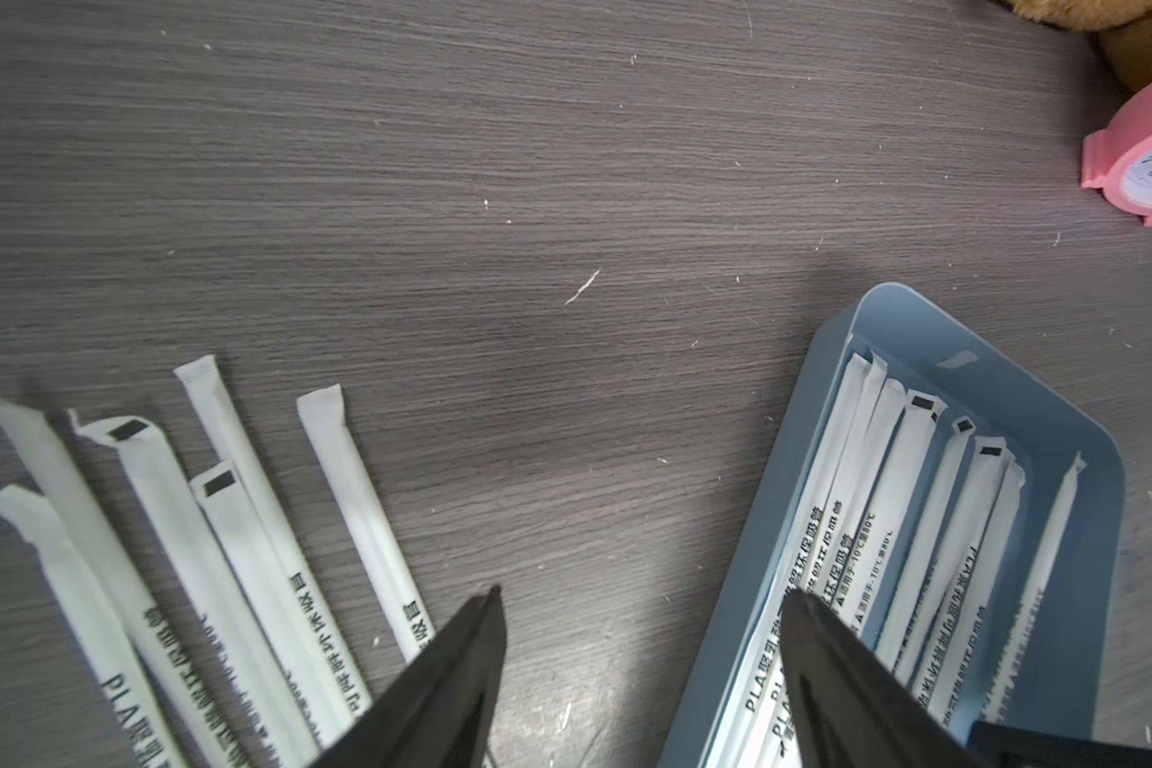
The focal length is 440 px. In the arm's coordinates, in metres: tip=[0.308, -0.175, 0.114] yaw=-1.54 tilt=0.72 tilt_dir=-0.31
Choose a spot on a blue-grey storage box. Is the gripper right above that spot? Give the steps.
Blue-grey storage box: at (898, 326)
Spot straight below the gripper: (567, 550)
Error right in the image ≈ 0.163 m
Error up in the image ≈ 0.098 m
Image right, in the arm's axes = (cos(yaw), sin(yaw)) = (cos(-1.54), sin(-1.54)) = (0.031, -1.000)
Image up, in the arm's axes = (-sin(yaw), cos(yaw)) = (1.000, 0.031)
Move = error right * image right + error up * image up = 0.163 * (0.031, -1.000) + 0.098 * (1.000, 0.031) = (0.103, -0.160) m
Target = tip + move = (0.308, -0.175) + (0.103, -0.160) = (0.411, -0.335) m
Length of the move = sqrt(0.103^2 + (-0.160)^2) = 0.190 m
Lined up (within 0.02 m)? 0.190 >= 0.02, so no
